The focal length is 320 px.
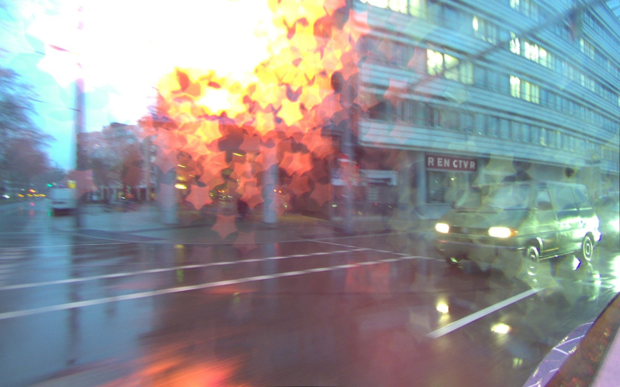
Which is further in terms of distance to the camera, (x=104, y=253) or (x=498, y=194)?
(x=104, y=253)

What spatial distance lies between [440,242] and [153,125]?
565 inches

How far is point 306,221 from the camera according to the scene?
18232 millimetres

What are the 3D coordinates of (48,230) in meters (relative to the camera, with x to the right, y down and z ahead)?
(-11.50, 1.74, 14.33)

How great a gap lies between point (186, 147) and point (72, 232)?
630 cm

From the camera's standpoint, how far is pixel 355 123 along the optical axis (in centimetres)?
1516

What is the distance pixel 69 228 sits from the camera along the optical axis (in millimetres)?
15228

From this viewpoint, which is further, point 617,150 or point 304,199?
point 617,150

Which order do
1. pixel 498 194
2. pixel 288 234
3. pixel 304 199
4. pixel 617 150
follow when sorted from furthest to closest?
pixel 617 150 → pixel 304 199 → pixel 288 234 → pixel 498 194

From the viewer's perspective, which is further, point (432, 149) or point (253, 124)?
point (432, 149)

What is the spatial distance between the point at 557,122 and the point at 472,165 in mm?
11420

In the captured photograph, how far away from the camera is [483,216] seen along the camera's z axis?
21.4 ft

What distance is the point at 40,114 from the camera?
39.0 metres

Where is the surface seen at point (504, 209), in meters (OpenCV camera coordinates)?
(3.96, 0.38, 6.39)

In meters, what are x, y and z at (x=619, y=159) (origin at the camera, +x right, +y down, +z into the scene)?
(36.16, -3.35, 36.91)

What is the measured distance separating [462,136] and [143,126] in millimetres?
19071

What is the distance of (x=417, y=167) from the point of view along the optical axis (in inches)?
807

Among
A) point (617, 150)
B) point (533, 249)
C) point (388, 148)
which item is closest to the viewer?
point (533, 249)

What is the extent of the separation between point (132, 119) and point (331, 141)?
10.5 metres

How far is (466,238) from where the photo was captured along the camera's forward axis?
22.0ft

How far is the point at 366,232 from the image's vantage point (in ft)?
48.2

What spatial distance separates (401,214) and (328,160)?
6.08m

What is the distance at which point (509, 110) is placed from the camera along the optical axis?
2400 cm
